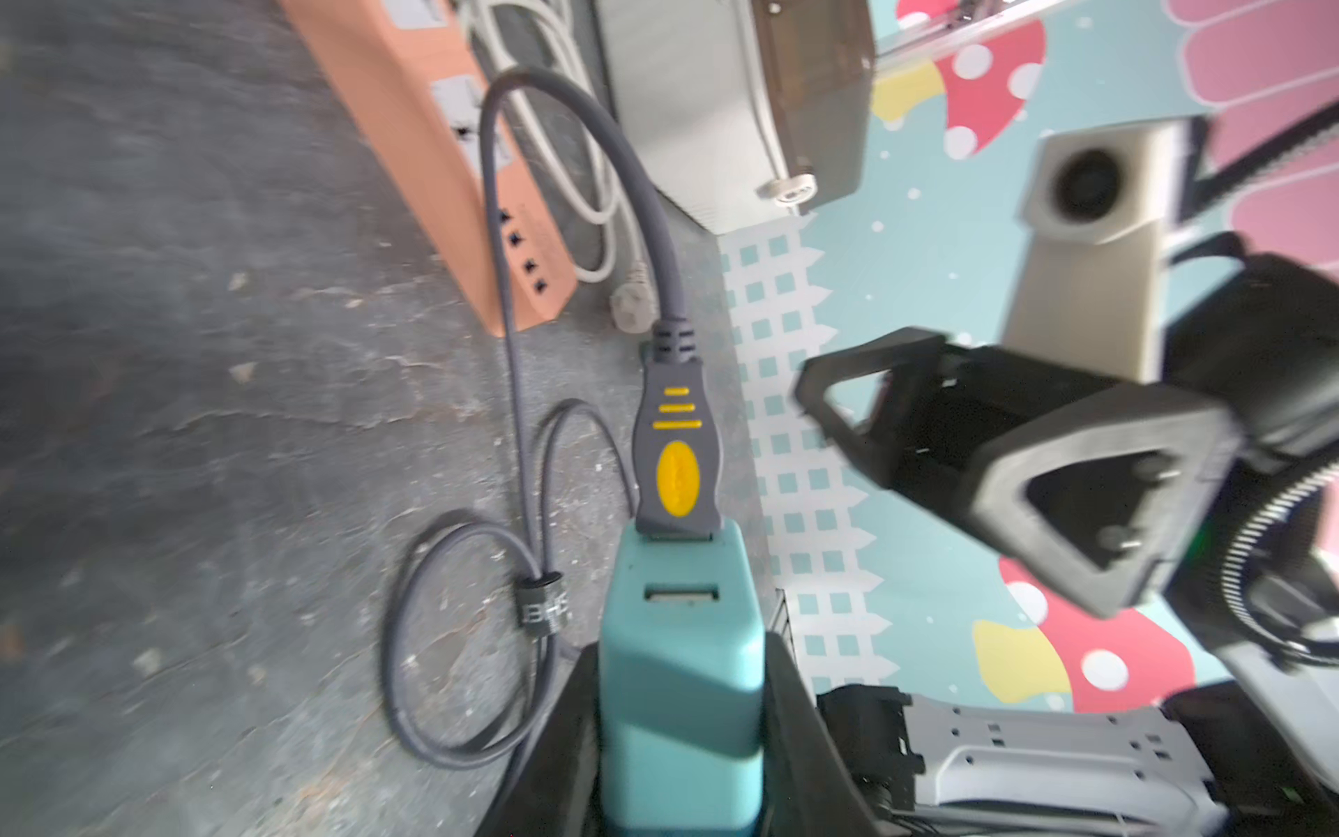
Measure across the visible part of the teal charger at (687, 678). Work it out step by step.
Physical size ≈ 2.4 cm
Edges: (599, 678), (763, 678)
Size in pixels = 763 - 599 = 164 px
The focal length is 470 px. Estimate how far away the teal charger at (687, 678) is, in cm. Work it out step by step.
Distance = focal length × physical size / size in pixels = 470 × 2.4 / 164 = 6.9 cm
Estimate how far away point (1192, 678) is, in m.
0.58
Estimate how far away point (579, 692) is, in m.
0.08
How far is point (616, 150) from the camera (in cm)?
9.4
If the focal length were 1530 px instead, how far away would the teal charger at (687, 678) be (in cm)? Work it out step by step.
Distance = focal length × physical size / size in pixels = 1530 × 2.4 / 164 = 22.4 cm
